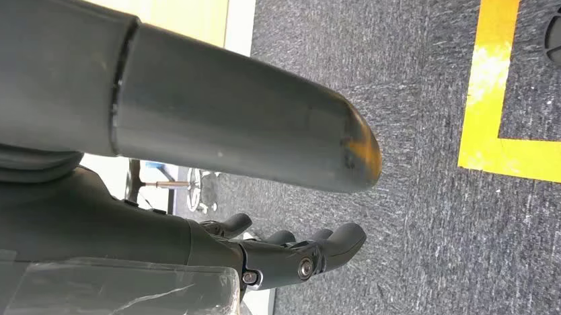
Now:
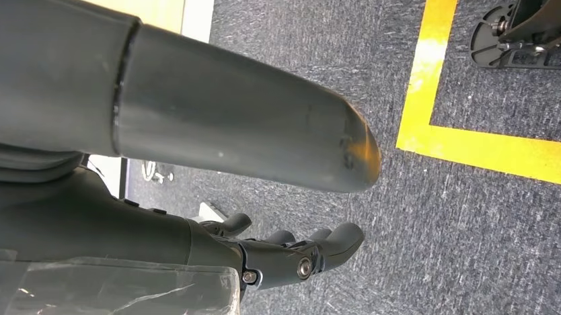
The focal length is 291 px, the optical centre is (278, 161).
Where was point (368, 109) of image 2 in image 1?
[420, 126]
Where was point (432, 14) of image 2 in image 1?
[490, 16]
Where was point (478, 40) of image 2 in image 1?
[554, 36]
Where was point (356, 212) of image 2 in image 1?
[415, 241]
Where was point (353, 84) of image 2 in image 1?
[401, 101]
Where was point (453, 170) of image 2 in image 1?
[537, 190]
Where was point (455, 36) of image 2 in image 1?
[521, 36]
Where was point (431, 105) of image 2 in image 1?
[498, 115]
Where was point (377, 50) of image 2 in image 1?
[425, 62]
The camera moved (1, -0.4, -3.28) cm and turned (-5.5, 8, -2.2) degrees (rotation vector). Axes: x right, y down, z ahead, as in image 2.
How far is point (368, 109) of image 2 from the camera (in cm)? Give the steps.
Same point in image 1: (420, 126)
Lens distortion: small
Corrected for the turn = (420, 126) rotated by (5.5, -8, 2.2) degrees = (376, 105)
Parallax in x = 376 − 368 = 8 px, too small to triangulate
Depth by eye ≈ 65.9 cm
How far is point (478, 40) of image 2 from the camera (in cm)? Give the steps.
Same point in image 1: (554, 36)
Lens distortion: small
Corrected for the turn = (554, 36) rotated by (5.5, -8, 2.2) degrees = (499, 27)
Parallax in x = 499 − 478 = 21 px
Pixels from centre = 499 − 278 = 221 px
Depth = (focal length × move right − pixels from centre × move ahead) / parallax = (291 × 1 − 221 × (-3.28)) / 21 = (291 − (-724.88)) / 21 = 1015.88 / 21 = 48.4 cm
